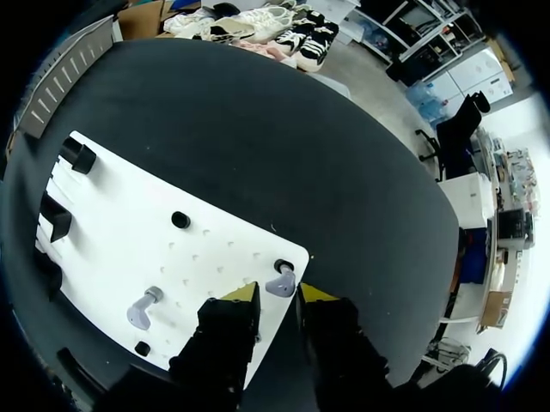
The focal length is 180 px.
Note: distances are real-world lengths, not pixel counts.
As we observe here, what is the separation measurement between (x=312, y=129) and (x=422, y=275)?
254 mm

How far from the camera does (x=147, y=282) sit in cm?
10.3

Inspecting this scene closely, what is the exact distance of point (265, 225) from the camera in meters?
0.14

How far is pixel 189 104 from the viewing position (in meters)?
0.13

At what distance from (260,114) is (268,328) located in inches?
7.40

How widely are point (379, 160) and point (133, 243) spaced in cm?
26.1

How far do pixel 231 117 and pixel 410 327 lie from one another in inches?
14.32

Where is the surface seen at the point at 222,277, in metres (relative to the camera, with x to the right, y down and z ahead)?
(-0.041, 0.045, 0.120)

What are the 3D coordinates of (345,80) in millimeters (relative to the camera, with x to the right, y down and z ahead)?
(616, -1262, 1259)

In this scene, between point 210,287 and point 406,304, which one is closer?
point 210,287

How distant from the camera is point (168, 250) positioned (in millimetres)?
111

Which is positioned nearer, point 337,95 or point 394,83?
point 337,95

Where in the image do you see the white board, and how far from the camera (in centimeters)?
(130, 223), 10.4 centimeters

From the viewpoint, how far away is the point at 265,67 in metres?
0.16

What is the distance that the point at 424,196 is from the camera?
213mm

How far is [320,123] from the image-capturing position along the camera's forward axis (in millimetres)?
169

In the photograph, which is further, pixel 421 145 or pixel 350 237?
pixel 421 145

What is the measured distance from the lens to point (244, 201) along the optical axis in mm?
139
